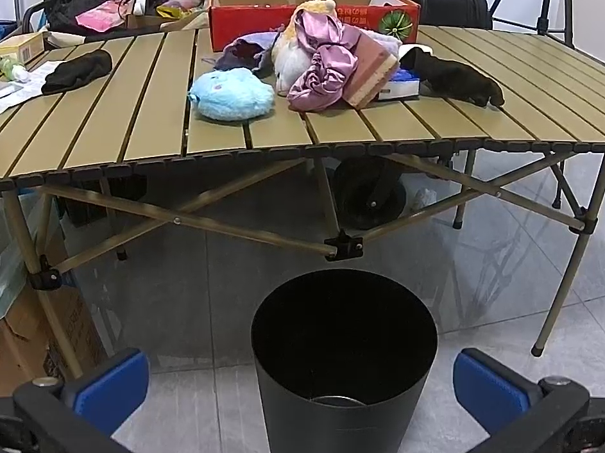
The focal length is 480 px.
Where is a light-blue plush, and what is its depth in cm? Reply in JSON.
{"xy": [221, 96], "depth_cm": 45.0}
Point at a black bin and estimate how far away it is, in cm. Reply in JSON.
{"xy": [342, 342], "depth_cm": 68.9}
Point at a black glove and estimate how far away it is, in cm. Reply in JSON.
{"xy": [68, 76], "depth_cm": 58.4}
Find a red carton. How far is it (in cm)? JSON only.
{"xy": [239, 12], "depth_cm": 65.6}
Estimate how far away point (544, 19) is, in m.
1.226
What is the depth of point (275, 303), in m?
0.598
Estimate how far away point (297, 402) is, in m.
0.468
